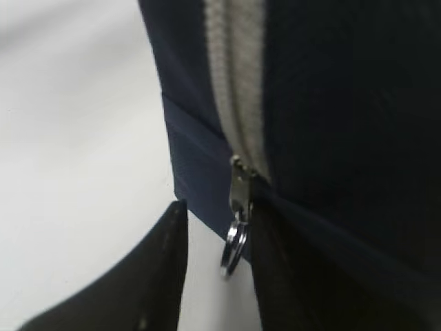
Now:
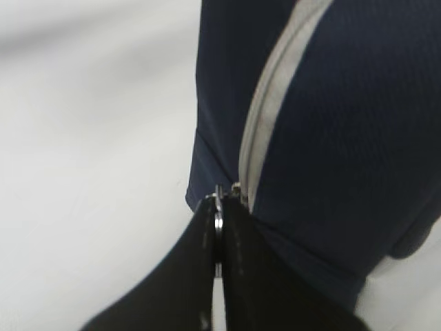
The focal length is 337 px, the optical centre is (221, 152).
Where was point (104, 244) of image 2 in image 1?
[83, 267]
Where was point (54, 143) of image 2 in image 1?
[16, 153]
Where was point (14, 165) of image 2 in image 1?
out of view
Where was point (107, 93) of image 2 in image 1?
[74, 86]
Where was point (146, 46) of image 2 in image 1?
[115, 27]
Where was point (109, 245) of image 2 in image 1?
[89, 267]
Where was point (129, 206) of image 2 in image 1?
[111, 214]
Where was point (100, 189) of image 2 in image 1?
[73, 199]
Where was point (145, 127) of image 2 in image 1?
[121, 116]
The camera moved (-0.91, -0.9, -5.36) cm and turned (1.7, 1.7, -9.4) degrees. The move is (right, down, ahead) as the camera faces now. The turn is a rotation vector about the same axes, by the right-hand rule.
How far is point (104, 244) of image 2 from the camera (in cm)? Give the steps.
In image 1: (83, 267)
Lens distortion: small
Corrected for the turn = (83, 267) rotated by (-1.7, -1.7, 9.4) degrees = (52, 254)
Disparity in x = 52 − 104 = -52 px
Pixels from centre = 52 − 221 = -169 px
Depth = (focal length × move right − pixels from centre × move ahead) ÷ disparity = (337 × (-0.91) − (-169) × (-5.36)) ÷ (-52) = (-306.67 − 905.84) ÷ (-52) = -1212.51 ÷ (-52) = 23.3 cm
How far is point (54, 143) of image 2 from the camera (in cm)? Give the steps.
In image 1: (16, 153)
Lens distortion: small
Corrected for the turn = (16, 153) rotated by (-1.7, -1.7, 9.4) degrees = (4, 128)
Disparity in x = 4 − 54 = -50 px
Pixels from centre = 4 − 221 = -217 px
Depth = (focal length × move right − pixels from centre × move ahead) ÷ disparity = (337 × (-0.91) − (-217) × (-5.36)) ÷ (-50) = (-306.67 − 1163.12) ÷ (-50) = -1469.79 ÷ (-50) = 29.4 cm
